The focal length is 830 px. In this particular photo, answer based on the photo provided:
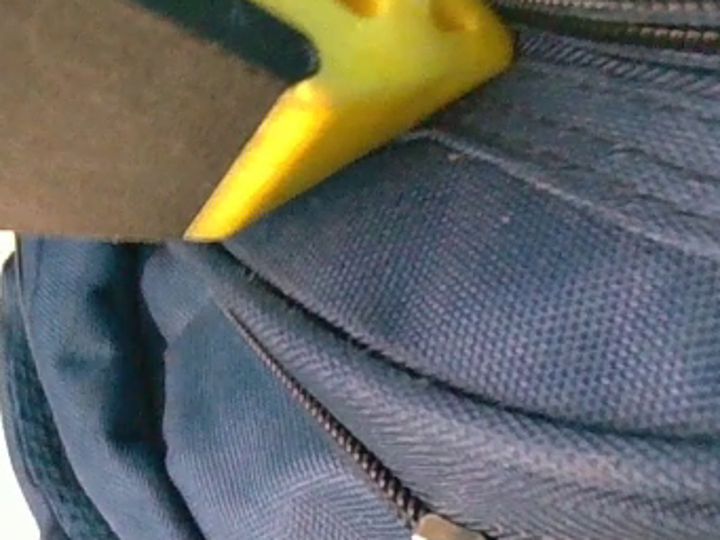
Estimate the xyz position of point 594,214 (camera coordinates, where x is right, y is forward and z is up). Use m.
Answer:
(0.022, 0.075, 0.005)

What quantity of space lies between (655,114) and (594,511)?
3.6 cm

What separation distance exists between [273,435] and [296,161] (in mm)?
36

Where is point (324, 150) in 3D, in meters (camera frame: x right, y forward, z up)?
(-0.003, 0.080, 0.011)

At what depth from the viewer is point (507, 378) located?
72mm

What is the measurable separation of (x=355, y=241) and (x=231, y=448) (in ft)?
0.117

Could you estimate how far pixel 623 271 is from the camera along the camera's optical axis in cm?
7.1

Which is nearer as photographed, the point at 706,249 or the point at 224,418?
the point at 706,249

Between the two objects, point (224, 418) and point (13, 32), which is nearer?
point (13, 32)

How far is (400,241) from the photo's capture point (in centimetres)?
8.4

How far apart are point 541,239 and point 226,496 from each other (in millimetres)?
55

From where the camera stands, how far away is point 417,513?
7.8 centimetres

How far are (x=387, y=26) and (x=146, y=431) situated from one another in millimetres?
86

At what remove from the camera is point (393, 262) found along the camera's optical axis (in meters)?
0.083

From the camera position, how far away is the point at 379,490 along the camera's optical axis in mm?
81

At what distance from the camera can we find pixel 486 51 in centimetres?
8.4

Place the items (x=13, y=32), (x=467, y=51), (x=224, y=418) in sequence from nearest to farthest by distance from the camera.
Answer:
1. (x=13, y=32)
2. (x=467, y=51)
3. (x=224, y=418)

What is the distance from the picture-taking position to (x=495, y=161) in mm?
83

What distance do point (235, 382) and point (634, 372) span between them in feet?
0.181

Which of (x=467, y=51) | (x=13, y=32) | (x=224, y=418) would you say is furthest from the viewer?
(x=224, y=418)

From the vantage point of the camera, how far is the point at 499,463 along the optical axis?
7.0 centimetres

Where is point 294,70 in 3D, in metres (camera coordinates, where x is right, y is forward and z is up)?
(-0.005, 0.067, 0.015)

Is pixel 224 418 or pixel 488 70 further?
pixel 224 418
